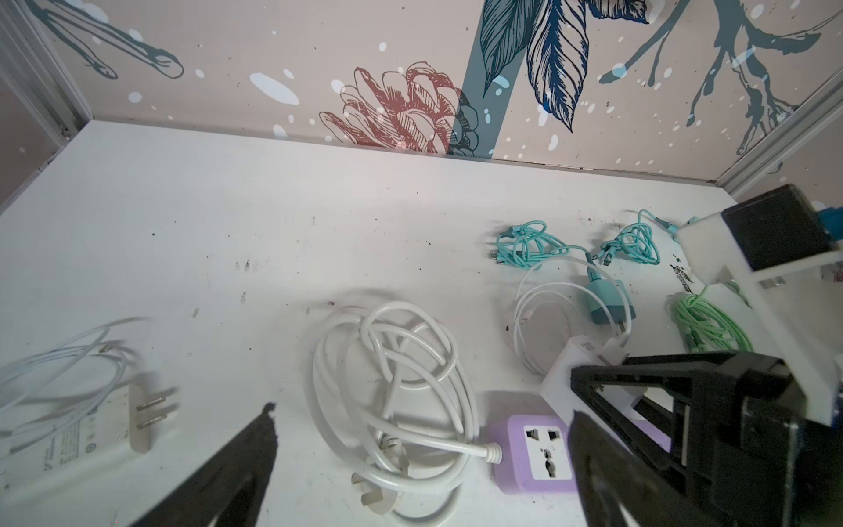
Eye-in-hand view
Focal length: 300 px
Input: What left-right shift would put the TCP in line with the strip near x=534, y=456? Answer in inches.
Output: 3.5 inches to the right
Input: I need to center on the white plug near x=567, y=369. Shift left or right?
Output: right
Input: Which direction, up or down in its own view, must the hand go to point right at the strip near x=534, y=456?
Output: down
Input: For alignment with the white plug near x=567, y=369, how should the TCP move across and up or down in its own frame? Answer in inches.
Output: 4.3 inches to the right and 3.1 inches down
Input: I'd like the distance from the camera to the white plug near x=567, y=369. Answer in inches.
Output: 8.5 inches
